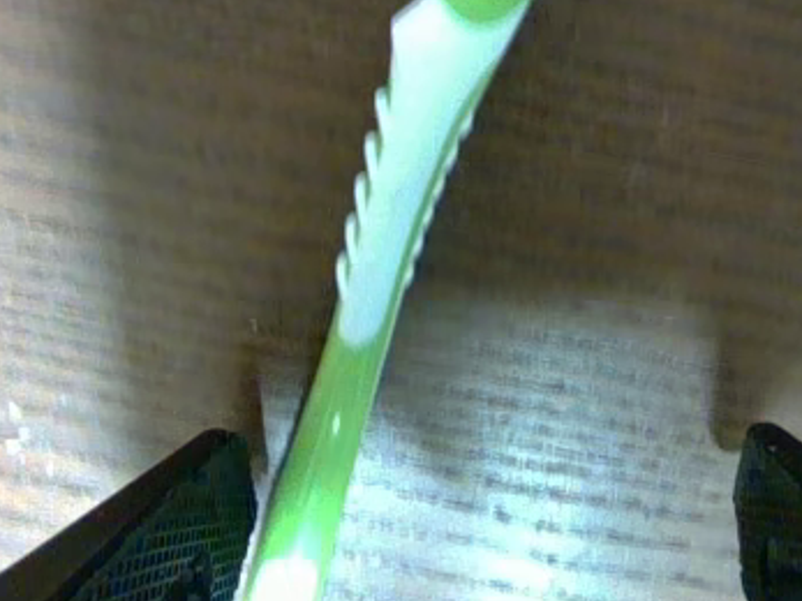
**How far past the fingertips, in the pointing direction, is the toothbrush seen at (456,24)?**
0.8 cm

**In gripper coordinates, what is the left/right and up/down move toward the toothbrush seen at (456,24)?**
left 0.1 cm, then up 5.4 cm

